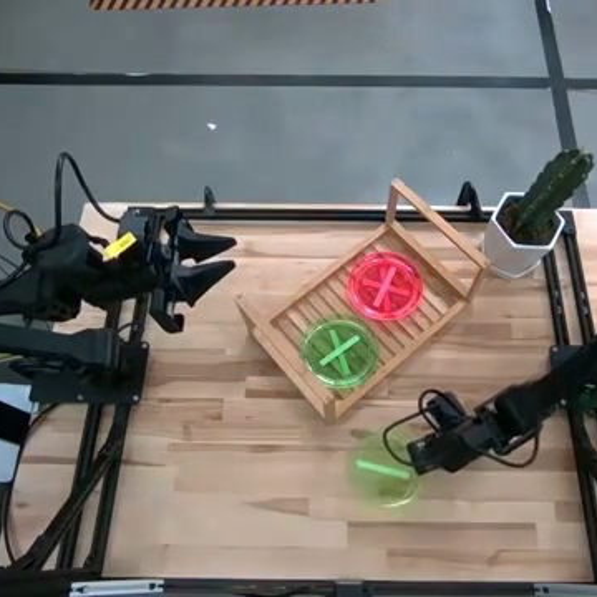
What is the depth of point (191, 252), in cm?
70.7
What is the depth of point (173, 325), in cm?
63.5
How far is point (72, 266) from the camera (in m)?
0.614
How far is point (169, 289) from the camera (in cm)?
64.5
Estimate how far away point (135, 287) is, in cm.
67.4
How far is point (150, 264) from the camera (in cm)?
66.0
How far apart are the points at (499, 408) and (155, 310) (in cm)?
51.7
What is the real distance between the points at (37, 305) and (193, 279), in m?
0.210
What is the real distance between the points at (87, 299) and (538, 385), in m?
0.629
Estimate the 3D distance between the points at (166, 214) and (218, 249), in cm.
8.5
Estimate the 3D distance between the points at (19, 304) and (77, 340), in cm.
22.5
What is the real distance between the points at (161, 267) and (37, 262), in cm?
14.1
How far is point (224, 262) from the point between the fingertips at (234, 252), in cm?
2.4
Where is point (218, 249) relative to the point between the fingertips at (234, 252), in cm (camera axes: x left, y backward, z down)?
2.6, -2.1, -0.6
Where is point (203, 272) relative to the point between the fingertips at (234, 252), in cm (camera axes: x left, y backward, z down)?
3.5, 2.2, 2.7
